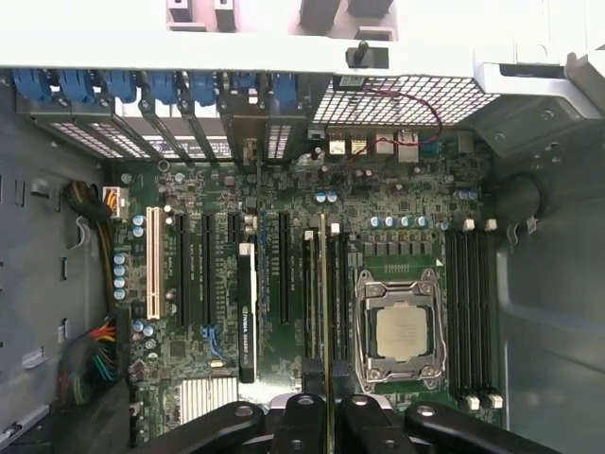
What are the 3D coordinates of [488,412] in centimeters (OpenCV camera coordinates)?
(16.3, 15.7, 32.2)

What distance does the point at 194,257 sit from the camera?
0.301 metres

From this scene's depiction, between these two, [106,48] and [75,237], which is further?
[75,237]

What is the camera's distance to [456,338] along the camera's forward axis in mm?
320

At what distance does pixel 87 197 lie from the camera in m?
0.242

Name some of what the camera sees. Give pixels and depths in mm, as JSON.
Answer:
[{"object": "wide black expansion card", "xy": [246, 311], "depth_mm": 236}, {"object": "square silver-framed processor socket", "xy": [403, 329], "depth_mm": 309}]

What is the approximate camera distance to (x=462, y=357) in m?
0.319

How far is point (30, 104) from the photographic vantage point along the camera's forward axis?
0.187 meters

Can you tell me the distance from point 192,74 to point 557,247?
266mm

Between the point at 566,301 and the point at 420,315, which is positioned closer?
the point at 566,301

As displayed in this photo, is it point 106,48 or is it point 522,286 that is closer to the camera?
point 106,48

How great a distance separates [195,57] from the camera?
0.157 m

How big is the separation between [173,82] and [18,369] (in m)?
0.166

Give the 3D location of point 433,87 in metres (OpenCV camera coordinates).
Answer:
(0.077, -0.084, 0.216)

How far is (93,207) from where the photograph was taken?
241 mm

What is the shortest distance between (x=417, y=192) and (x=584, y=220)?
121mm

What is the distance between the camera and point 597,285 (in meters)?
0.233

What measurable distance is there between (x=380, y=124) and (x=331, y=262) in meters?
0.115
